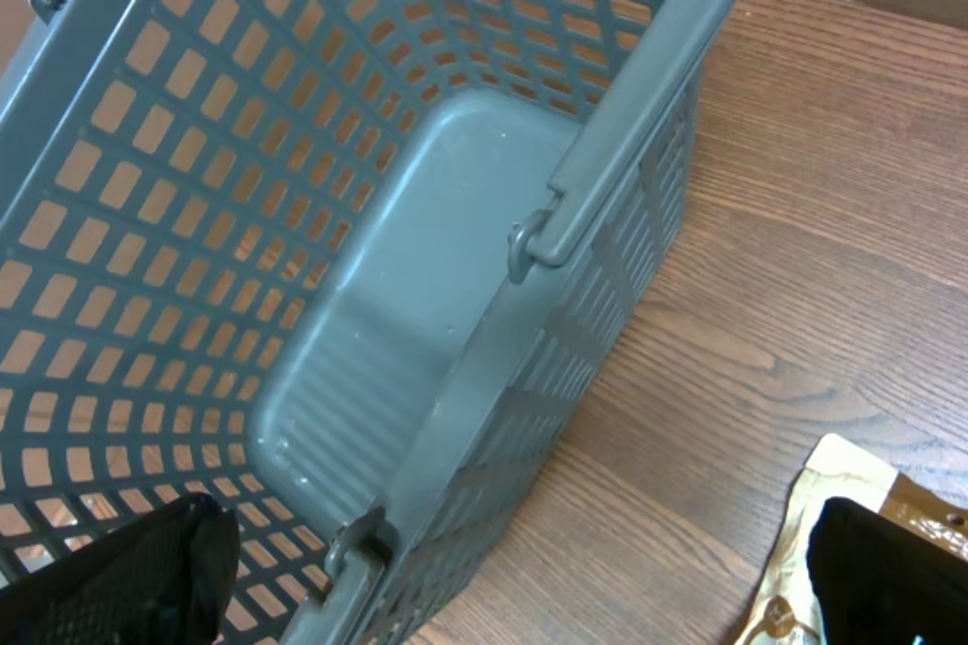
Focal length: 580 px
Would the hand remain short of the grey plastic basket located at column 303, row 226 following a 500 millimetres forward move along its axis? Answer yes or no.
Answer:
no
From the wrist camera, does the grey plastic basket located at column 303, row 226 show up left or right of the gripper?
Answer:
left
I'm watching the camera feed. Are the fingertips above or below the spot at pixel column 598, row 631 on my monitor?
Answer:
above
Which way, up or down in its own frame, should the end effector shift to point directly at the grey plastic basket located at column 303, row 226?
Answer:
down
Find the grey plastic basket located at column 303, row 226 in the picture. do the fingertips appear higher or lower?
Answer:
lower
